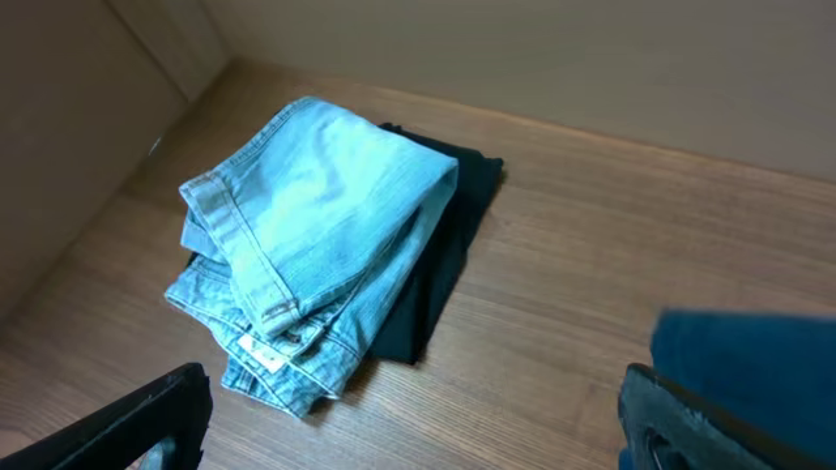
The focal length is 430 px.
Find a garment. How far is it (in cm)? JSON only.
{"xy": [318, 206], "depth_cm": 42.3}
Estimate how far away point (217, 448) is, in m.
0.393
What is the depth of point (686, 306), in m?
0.390
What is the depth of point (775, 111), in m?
0.388
